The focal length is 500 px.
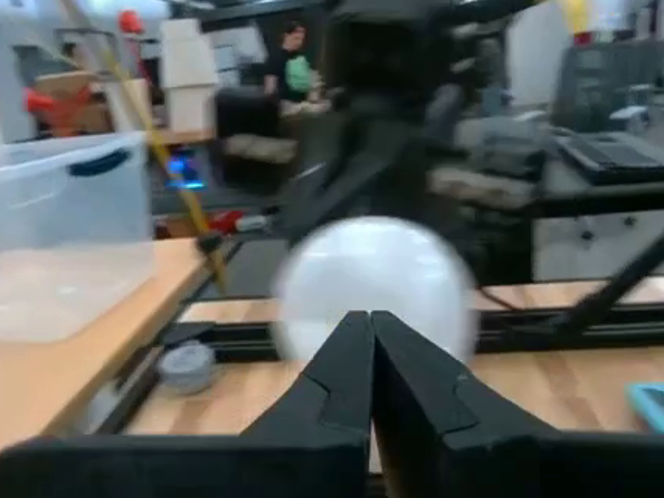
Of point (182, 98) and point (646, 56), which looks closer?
point (182, 98)

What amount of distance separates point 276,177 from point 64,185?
44.3 centimetres

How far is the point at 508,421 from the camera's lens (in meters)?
0.060

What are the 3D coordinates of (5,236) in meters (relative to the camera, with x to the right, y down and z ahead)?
(-0.403, -0.015, 0.613)

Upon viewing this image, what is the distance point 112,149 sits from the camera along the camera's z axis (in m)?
0.714

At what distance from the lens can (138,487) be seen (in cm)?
3.6

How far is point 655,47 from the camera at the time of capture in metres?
3.399

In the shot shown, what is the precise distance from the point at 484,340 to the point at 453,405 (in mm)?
522

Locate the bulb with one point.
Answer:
[376, 287]

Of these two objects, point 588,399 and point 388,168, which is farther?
point 588,399

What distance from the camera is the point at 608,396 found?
47.3cm

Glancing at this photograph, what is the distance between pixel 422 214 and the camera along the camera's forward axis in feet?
0.961

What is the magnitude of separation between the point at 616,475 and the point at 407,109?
0.275 metres

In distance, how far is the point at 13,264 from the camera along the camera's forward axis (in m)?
0.632

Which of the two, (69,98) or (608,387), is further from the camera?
(69,98)

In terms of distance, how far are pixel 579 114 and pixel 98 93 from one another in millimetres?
3019

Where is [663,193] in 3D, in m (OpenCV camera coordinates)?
(0.569, -0.096, 0.856)

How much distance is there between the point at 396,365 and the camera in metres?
0.078
